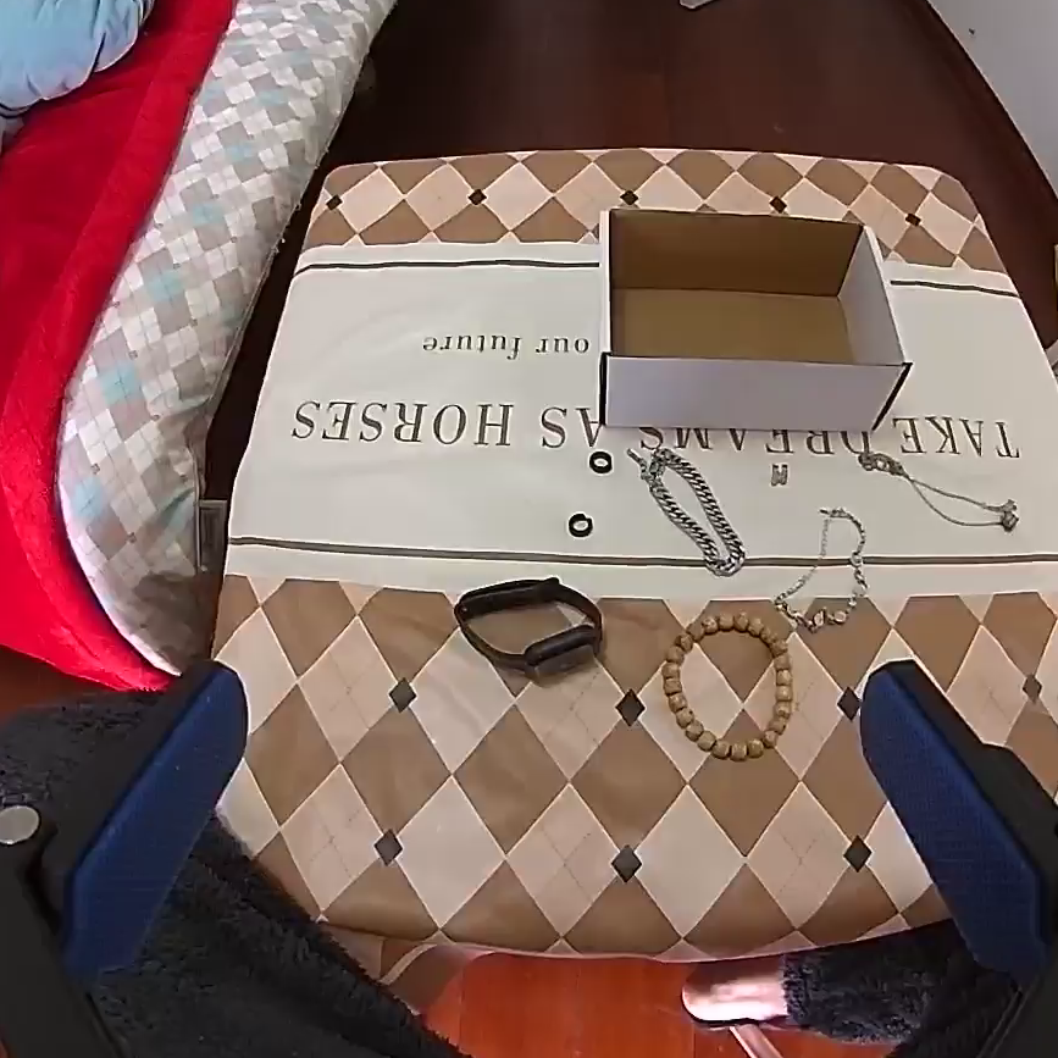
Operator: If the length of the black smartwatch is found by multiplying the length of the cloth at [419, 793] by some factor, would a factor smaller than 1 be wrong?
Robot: no
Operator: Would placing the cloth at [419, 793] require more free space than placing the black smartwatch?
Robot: yes
